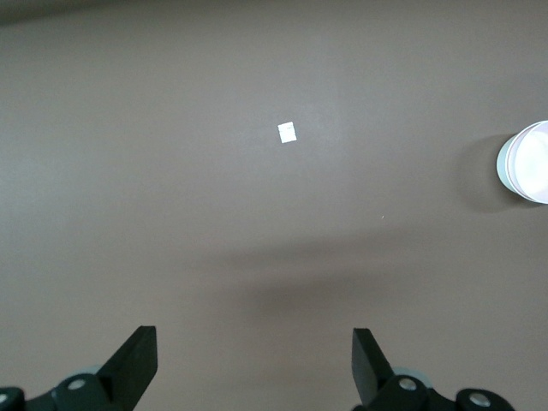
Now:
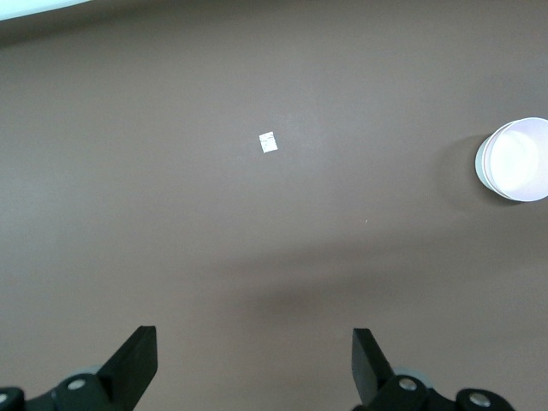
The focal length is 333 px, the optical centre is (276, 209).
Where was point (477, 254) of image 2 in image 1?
[493, 255]
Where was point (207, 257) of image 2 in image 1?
[219, 246]
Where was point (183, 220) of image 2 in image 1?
[197, 208]
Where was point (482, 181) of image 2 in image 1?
[503, 182]
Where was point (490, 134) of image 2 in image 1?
[514, 134]
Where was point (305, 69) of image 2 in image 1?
[328, 59]
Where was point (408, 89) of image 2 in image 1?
[432, 84]
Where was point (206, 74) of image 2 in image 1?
[227, 60]
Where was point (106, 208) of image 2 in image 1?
[118, 192]
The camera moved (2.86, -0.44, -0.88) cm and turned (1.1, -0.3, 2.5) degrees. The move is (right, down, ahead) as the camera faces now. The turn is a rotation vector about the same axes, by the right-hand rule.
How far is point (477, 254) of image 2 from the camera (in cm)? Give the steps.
Match in image 1: (493, 255)
Lens distortion: small
Corrected for the turn = (493, 255) rotated by (-1.1, 0.3, -2.5) degrees = (498, 252)
Shift in x = 498 - 477 = 21 px
Pixels from centre = 498 - 276 = 222 px
Depth = (focal length * move right - pixels from centre * move ahead) / shift = (333 * 2.86 - 222 * (-0.88)) / 21 = (952.38 - (-195.36)) / 21 = 1147.74 / 21 = 54.7 cm
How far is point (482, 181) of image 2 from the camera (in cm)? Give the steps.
Match in image 1: (503, 182)
Lens distortion: small
Corrected for the turn = (503, 182) rotated by (-1.1, 0.3, -2.5) degrees = (504, 178)
Shift in x = 504 - 482 = 22 px
Pixels from centre = 504 - 276 = 228 px
Depth = (focal length * move right - pixels from centre * move ahead) / shift = (333 * 2.86 - 228 * (-0.88)) / 22 = (952.38 - (-200.64)) / 22 = 1153.02 / 22 = 52.4 cm
